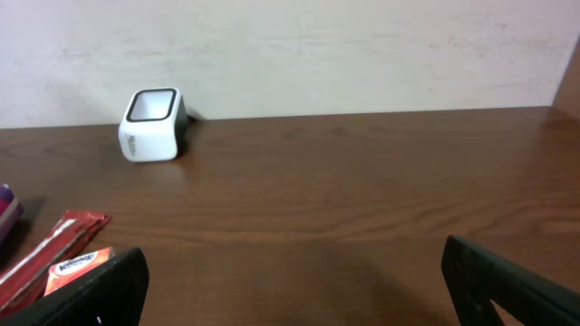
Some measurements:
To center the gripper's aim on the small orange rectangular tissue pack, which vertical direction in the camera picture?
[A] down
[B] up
A

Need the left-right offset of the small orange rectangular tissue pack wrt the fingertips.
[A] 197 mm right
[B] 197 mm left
B

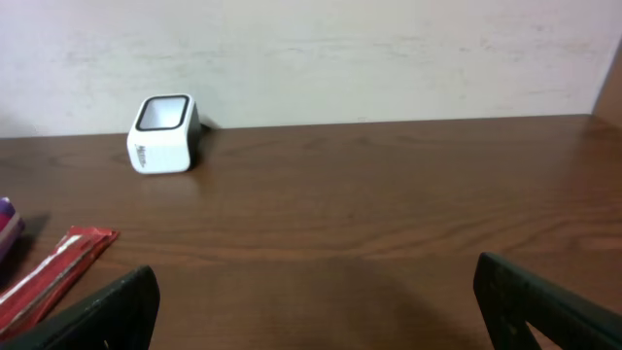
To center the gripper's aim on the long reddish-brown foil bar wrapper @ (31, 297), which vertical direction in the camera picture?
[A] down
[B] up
A

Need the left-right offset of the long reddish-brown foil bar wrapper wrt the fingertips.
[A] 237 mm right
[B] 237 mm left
B

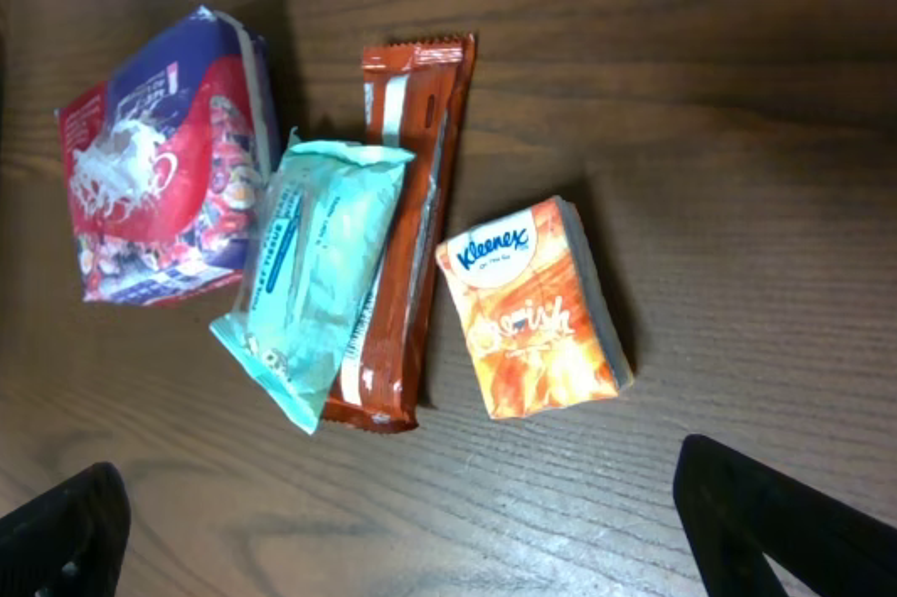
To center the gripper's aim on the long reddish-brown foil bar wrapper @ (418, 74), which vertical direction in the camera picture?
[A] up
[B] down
A

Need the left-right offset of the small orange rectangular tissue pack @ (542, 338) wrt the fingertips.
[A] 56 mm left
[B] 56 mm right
B

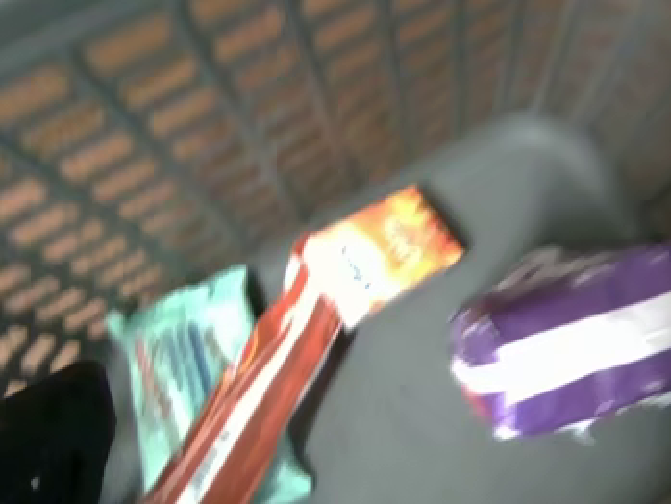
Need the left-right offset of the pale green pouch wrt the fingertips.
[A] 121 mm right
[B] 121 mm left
B

